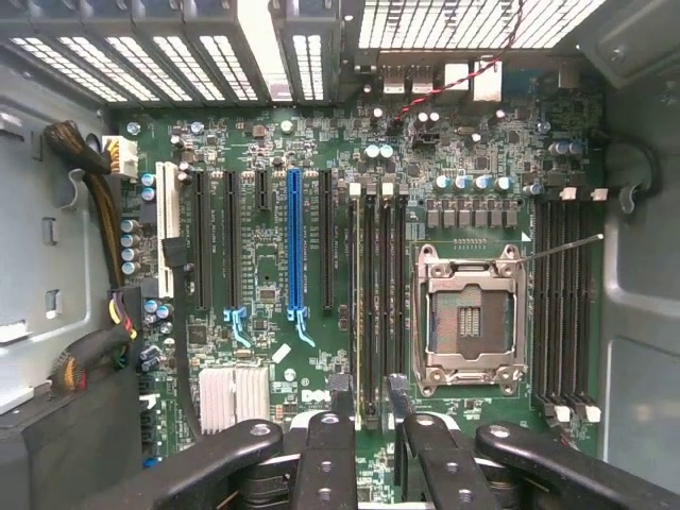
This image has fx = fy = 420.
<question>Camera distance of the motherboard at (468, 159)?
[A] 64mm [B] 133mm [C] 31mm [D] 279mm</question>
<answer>[D]</answer>
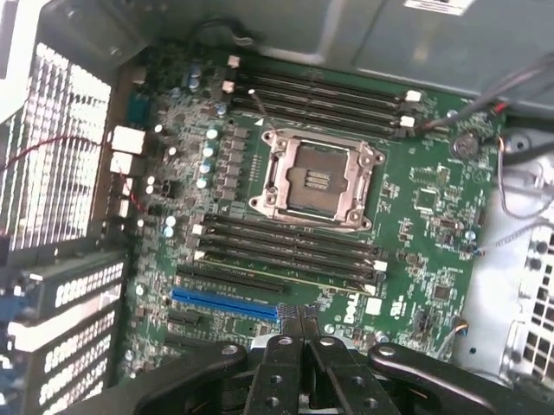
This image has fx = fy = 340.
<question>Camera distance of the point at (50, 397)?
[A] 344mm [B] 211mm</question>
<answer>[B]</answer>
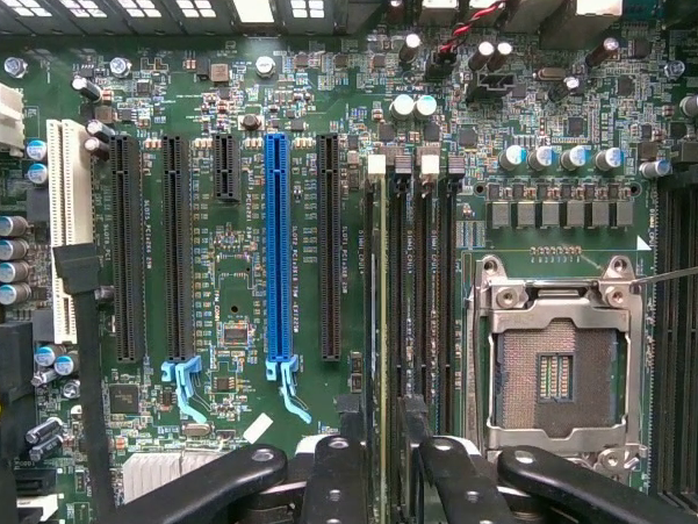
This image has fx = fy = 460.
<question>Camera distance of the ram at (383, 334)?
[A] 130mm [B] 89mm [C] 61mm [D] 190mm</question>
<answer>[D]</answer>
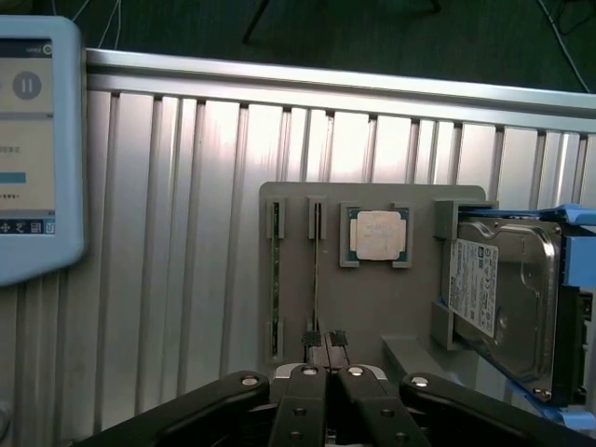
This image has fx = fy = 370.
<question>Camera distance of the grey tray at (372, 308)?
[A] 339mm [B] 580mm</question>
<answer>[A]</answer>
